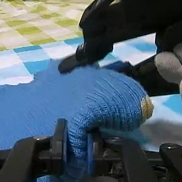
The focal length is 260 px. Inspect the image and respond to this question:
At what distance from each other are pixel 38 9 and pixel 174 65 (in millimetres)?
773

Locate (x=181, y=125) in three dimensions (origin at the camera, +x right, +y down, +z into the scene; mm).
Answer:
(98, 38, 266)

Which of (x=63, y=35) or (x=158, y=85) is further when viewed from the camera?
(x=63, y=35)

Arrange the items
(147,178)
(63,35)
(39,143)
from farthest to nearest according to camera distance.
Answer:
(63,35)
(39,143)
(147,178)

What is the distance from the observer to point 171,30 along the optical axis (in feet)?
0.53

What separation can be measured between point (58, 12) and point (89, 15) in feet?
2.15

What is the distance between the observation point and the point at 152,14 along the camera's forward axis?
0.16 m

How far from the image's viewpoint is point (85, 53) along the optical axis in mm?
198

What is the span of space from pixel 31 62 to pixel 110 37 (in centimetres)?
30.0

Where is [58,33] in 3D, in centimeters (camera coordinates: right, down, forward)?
(-7.8, -13.7, 60.7)

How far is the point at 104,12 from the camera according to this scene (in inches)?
6.56

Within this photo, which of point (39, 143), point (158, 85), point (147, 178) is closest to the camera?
point (147, 178)

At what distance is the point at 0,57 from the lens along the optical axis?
474 mm

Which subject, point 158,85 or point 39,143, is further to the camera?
point 158,85

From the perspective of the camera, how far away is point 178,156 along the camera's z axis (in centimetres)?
9.0

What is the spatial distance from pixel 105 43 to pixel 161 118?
13.6 cm

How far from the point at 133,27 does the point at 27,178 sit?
0.13 metres

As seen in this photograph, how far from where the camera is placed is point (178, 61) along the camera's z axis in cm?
16.8

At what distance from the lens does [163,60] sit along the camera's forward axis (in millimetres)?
174

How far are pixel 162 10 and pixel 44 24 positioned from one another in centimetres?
57.6

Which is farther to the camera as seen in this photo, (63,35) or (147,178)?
(63,35)

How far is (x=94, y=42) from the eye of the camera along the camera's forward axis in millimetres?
188

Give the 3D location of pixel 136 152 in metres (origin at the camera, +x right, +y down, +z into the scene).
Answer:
(0.017, 0.023, 0.094)
